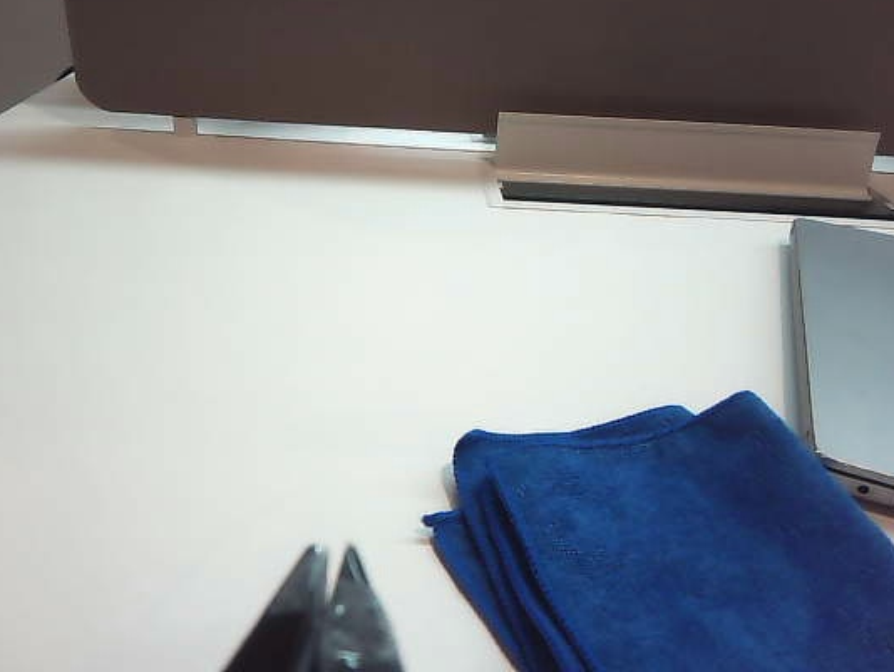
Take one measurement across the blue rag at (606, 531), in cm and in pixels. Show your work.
Physical size ≈ 17.4 cm
Edges: (432, 531), (881, 531)
Apparent size = 881 - 432 = 449 px
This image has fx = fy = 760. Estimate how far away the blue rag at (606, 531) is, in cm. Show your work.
Depth = focal length · physical size / apparent size = 760 · 17.4 / 449 = 29.5 cm
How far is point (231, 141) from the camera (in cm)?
77.3
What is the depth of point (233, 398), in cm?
39.3
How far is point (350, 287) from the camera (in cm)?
51.0
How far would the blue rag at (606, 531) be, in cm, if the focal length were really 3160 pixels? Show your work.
Depth = focal length · physical size / apparent size = 3160 · 17.4 / 449 = 122.5 cm
